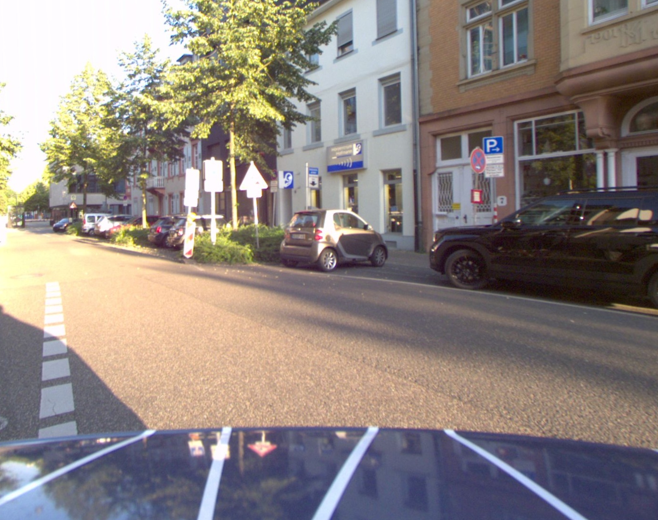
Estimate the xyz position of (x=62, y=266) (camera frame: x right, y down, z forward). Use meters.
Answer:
(-8.31, 0.31, 12.12)

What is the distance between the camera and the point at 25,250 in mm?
17985

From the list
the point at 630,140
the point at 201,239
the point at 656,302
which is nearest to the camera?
the point at 656,302

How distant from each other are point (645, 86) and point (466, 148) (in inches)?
189

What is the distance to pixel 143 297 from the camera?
7.69 meters

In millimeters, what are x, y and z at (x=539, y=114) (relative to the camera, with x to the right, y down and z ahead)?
(5286, -3865, 12605)

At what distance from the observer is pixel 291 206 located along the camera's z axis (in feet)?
72.4

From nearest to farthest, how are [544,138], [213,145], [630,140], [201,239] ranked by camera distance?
[630,140] < [544,138] < [201,239] < [213,145]

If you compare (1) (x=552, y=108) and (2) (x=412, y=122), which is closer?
(1) (x=552, y=108)

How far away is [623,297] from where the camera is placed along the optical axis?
23.5 feet

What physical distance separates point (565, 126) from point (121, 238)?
19.0m

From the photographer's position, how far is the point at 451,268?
337 inches

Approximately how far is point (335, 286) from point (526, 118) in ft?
24.6

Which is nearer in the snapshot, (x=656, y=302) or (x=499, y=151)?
(x=656, y=302)

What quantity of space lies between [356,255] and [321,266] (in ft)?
4.08

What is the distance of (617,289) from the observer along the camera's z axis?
7166 mm

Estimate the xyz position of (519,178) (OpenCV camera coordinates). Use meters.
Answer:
(5.00, -2.32, 13.36)

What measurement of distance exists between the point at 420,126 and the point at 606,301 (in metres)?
9.21

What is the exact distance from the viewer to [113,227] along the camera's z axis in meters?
24.1

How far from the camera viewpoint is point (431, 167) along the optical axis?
15.1 meters

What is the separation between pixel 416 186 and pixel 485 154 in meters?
4.38

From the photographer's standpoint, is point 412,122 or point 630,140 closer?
point 630,140

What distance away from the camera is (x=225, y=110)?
14.5m
